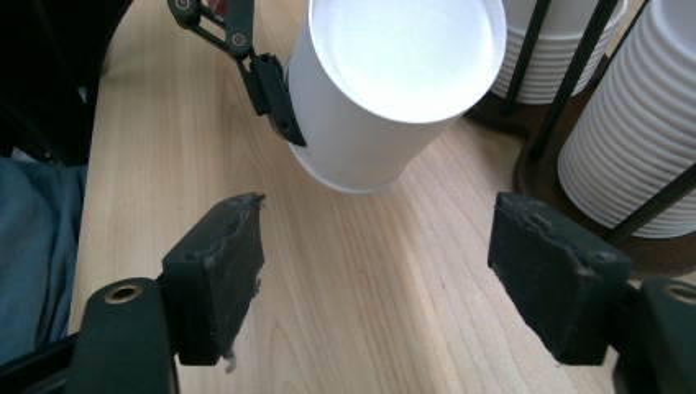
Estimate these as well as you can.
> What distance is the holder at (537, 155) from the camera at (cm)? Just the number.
21.1
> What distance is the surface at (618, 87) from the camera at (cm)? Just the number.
14.9
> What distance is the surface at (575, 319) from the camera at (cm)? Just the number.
6.7
